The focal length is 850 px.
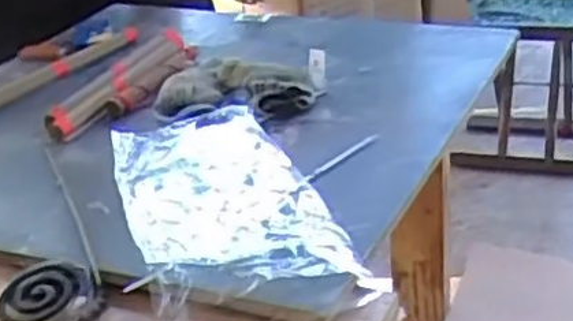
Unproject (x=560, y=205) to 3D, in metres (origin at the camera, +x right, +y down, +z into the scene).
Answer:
(0.503, 0.083, 1.566)

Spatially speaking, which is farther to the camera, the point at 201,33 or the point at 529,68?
the point at 529,68

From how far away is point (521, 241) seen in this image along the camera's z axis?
149.0 cm

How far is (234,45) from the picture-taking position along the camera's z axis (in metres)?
1.255

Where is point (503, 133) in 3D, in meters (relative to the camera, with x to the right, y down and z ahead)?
(0.462, -0.058, 1.810)

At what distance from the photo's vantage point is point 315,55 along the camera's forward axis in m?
1.028

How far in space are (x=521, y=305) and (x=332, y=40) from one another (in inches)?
19.26

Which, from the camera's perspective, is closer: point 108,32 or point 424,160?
point 424,160

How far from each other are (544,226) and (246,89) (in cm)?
77.7

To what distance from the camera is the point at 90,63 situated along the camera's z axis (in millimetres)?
1209

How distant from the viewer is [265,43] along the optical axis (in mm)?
1258

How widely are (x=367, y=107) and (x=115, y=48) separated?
0.446 metres

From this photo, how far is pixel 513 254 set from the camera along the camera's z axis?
4.585 ft

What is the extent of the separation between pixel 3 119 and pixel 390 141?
18.76 inches

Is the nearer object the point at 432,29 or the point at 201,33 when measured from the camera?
the point at 432,29

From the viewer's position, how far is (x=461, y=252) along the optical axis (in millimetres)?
1451

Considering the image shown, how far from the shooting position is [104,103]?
3.369 feet

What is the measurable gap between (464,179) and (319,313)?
1.052m

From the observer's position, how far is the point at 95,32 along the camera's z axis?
52.13 inches

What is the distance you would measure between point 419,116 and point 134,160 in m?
0.307

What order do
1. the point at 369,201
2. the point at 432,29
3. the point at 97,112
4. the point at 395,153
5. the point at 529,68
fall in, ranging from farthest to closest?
the point at 529,68
the point at 432,29
the point at 97,112
the point at 395,153
the point at 369,201

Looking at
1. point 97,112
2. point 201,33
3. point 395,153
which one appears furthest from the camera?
point 201,33

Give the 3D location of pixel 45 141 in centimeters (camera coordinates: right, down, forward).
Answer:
(-27.6, -2.2, 97.8)
